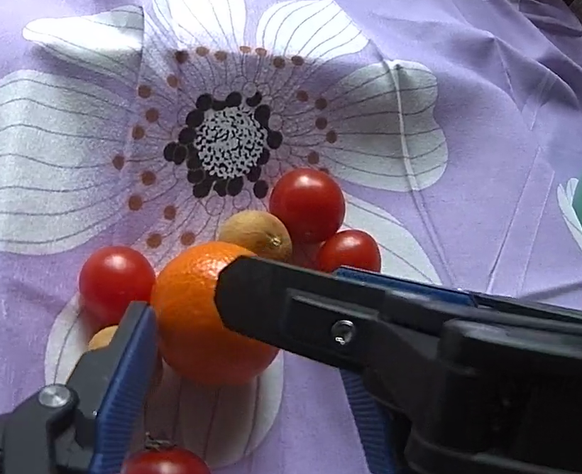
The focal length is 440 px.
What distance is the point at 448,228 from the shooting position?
7.92 inches

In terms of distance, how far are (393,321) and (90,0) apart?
0.23 metres

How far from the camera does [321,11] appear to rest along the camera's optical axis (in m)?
0.23

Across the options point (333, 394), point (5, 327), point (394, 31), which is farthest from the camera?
point (394, 31)

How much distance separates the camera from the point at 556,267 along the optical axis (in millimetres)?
195

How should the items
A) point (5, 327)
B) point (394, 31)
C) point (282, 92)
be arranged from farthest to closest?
point (394, 31), point (282, 92), point (5, 327)

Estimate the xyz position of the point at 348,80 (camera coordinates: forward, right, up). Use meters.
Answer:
(0.200, 0.029, 0.075)

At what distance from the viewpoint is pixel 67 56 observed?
0.499 ft

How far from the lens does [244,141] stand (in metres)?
0.18

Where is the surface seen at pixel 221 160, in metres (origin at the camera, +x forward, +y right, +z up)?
(0.176, -0.028, 0.032)

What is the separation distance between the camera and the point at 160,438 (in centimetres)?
12.9

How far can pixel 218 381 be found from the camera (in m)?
0.12

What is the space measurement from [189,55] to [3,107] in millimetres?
82

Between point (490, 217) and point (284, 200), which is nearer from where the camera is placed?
point (284, 200)

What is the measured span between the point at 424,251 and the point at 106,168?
142 mm

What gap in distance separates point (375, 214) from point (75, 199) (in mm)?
129

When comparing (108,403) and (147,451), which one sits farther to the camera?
(147,451)

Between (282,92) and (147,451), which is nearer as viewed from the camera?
(147,451)

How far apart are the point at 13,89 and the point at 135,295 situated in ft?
0.31

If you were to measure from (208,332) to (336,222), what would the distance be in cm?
7.5

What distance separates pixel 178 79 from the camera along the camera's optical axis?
0.17 meters

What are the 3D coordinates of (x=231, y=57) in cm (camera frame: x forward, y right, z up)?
(18.0, -2.6, 7.9)

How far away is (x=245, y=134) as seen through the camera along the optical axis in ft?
0.59
